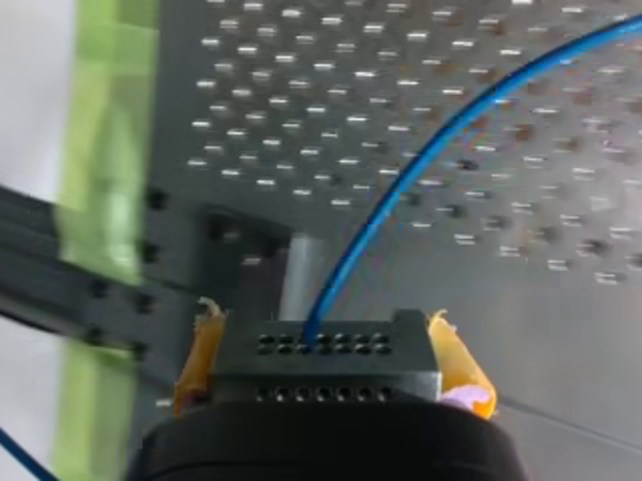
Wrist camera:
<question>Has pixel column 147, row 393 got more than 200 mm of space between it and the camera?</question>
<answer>yes</answer>
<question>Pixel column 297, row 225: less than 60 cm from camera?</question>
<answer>yes</answer>
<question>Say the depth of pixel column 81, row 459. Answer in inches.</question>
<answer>Around 14.7 in.</answer>
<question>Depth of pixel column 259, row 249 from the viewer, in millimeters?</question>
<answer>Estimated at 304 mm.</answer>
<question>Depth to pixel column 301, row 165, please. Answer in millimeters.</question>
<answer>Somewhere near 295 mm.</answer>
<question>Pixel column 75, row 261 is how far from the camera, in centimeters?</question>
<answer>That's 35.1 cm.</answer>
